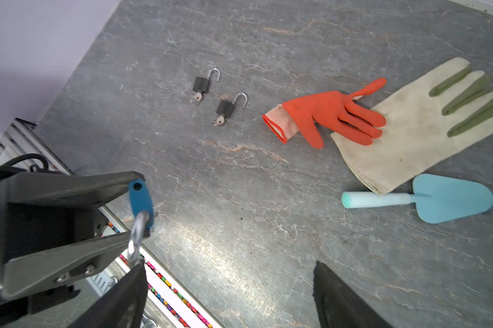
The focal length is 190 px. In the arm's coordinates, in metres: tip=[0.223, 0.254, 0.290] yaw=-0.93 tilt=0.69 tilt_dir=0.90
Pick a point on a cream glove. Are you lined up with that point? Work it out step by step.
Cream glove: at (441, 113)
Spot straight below the gripper: (257, 223)
Offset right in the picture ≈ 0.310 m
Offset up in the picture ≈ 0.172 m
Picture right, in the arm's axes = (cos(yaw), sin(yaw)) = (cos(-0.93), sin(-0.93)) = (0.598, -0.802)
Picture up, in the arm's axes = (-sin(yaw), cos(yaw)) = (0.802, 0.598)
Move = offset right × picture right + offset up × picture up = 0.310 × (0.598, -0.802) + 0.172 × (0.802, 0.598) = (0.323, -0.146) m
Target = tip + move = (0.223, 0.254) + (0.323, -0.146) = (0.546, 0.108) m
Length of the move = √(0.323² + (-0.146)²) = 0.354 m
Lined up (within 0.02 m)? 0.354 ≥ 0.02, so no
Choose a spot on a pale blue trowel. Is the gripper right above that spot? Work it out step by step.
Pale blue trowel: at (446, 199)
Spot straight below the gripper: (257, 223)
Offset right in the picture ≈ 0.294 m
Offset up in the picture ≈ 0.039 m
Picture right, in the arm's axes = (cos(yaw), sin(yaw)) = (cos(-0.93), sin(-0.93)) = (0.598, -0.802)
Picture up, in the arm's axes = (-sin(yaw), cos(yaw)) = (0.802, 0.598)
Move = offset right × picture right + offset up × picture up = 0.294 × (0.598, -0.802) + 0.039 × (0.802, 0.598) = (0.207, -0.212) m
Target = tip + move = (0.223, 0.254) + (0.207, -0.212) = (0.430, 0.042) m
Length of the move = √(0.207² + (-0.212)²) = 0.296 m
Lined up (within 0.02 m)? 0.296 ≥ 0.02, so no
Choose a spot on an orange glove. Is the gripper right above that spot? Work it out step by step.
Orange glove: at (322, 107)
Spot straight below the gripper: (257, 223)
Offset right in the picture ≈ 0.123 m
Offset up in the picture ≈ 0.192 m
Picture right, in the arm's axes = (cos(yaw), sin(yaw)) = (cos(-0.93), sin(-0.93)) = (0.598, -0.802)
Picture up, in the arm's axes = (-sin(yaw), cos(yaw)) = (0.802, 0.598)
Move = offset right × picture right + offset up × picture up = 0.123 × (0.598, -0.802) + 0.192 × (0.802, 0.598) = (0.228, 0.016) m
Target = tip + move = (0.223, 0.254) + (0.228, 0.016) = (0.451, 0.270) m
Length of the move = √(0.228² + 0.016²) = 0.229 m
Lined up (within 0.02 m)? 0.229 ≥ 0.02, so no
